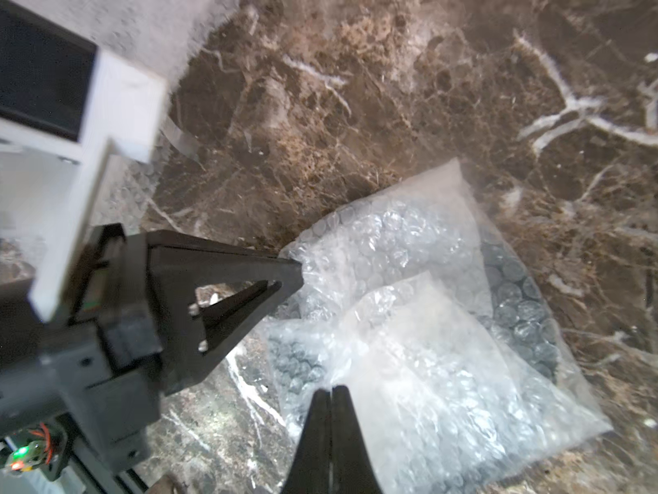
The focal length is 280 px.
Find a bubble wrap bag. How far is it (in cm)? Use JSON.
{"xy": [429, 364], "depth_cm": 13.7}
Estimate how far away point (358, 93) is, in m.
0.166
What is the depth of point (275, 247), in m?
0.192
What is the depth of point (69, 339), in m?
0.084
